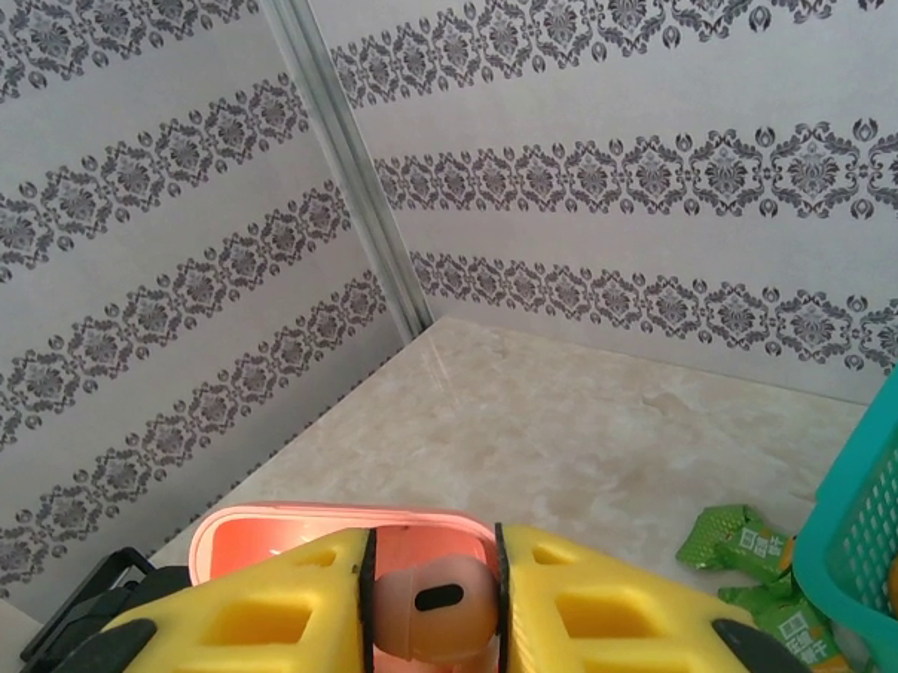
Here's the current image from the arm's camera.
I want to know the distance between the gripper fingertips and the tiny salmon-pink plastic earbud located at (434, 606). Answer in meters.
The gap is 0.011m.
